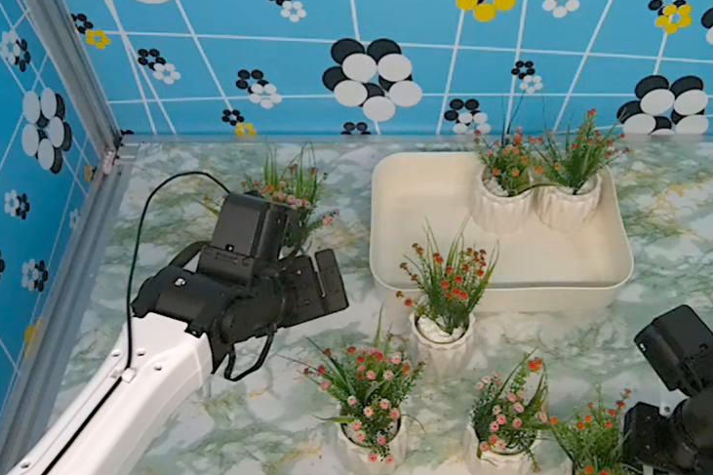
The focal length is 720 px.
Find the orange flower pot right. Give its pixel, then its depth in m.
(593, 144), 1.031 m
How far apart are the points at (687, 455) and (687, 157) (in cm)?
63.8
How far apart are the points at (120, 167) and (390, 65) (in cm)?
49.3
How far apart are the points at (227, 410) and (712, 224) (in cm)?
76.8
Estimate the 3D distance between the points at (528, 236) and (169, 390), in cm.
69.0
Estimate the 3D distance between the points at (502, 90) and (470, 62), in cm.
8.4
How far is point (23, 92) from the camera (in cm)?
101.9
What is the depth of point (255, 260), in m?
0.619
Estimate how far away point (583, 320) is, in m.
1.015
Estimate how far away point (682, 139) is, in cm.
125.7
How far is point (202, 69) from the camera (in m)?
1.162
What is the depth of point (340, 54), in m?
1.147
